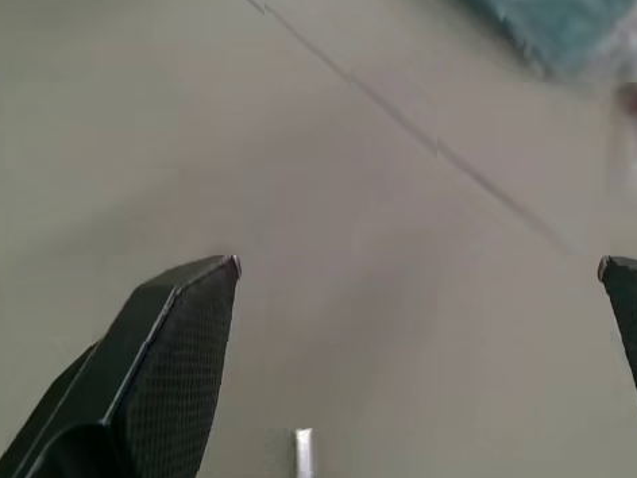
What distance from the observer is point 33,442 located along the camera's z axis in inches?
2.29

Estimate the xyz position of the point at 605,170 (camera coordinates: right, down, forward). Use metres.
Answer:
(0.174, -0.042, 0.313)

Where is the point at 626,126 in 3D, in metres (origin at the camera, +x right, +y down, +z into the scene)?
(0.206, -0.075, 0.342)

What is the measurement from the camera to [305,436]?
0.144 metres

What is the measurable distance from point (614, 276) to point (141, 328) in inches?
3.18

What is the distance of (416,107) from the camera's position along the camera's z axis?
297 mm

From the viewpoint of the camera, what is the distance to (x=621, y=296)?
0.301 feet

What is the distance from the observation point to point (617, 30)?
359 mm

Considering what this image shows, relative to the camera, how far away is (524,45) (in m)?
0.362

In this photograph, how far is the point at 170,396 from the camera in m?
0.071

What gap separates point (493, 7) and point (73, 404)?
0.376m

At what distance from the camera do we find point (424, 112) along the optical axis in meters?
0.297

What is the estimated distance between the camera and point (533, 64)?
1.176ft

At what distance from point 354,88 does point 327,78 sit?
0.016 m

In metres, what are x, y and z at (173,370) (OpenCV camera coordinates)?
(-0.019, 0.017, 0.072)

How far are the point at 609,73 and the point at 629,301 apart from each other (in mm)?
343
